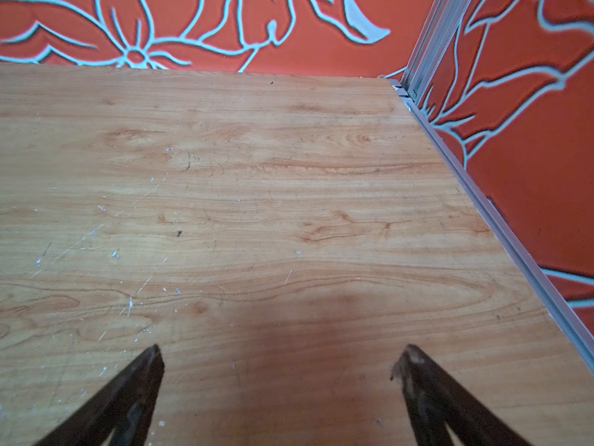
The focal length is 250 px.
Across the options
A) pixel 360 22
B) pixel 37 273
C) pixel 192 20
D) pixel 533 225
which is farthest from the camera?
pixel 360 22

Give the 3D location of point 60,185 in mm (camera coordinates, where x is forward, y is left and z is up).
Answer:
(211, 214, 32)

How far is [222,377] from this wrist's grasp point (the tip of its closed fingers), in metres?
0.08

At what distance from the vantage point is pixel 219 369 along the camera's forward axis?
5.96 inches

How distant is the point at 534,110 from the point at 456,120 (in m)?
0.10

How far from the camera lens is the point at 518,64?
0.990ft

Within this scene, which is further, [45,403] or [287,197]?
[287,197]

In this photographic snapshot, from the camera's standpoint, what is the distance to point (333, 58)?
412 mm

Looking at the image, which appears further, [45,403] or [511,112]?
[511,112]

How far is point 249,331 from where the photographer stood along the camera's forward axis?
0.545 ft

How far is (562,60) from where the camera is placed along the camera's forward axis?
0.864 feet

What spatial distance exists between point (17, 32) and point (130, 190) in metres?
0.34

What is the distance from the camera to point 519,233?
0.31 m

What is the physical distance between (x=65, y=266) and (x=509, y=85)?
48.3 centimetres

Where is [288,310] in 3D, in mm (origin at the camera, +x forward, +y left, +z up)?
(178, 7, -57)

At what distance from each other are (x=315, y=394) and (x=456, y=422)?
99 mm

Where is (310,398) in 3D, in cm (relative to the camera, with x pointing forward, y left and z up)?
(15.1, -0.7, -9.6)

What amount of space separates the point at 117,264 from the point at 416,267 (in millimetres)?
234

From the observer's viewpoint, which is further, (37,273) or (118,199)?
(118,199)

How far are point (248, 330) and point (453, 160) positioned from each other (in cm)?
37.9

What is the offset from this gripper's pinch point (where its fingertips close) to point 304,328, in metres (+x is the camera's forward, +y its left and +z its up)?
(0.077, -0.012, -0.019)

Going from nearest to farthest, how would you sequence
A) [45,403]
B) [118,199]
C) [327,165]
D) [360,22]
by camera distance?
1. [45,403]
2. [118,199]
3. [327,165]
4. [360,22]

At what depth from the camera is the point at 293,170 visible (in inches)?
10.26

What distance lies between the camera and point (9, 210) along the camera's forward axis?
190 mm

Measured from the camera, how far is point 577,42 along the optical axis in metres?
0.25

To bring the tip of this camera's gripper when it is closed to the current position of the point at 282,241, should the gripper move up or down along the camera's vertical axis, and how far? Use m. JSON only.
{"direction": "up", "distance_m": 0.033}

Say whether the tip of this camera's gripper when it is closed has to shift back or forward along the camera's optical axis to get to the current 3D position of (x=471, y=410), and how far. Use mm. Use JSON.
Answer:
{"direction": "back", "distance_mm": 28}
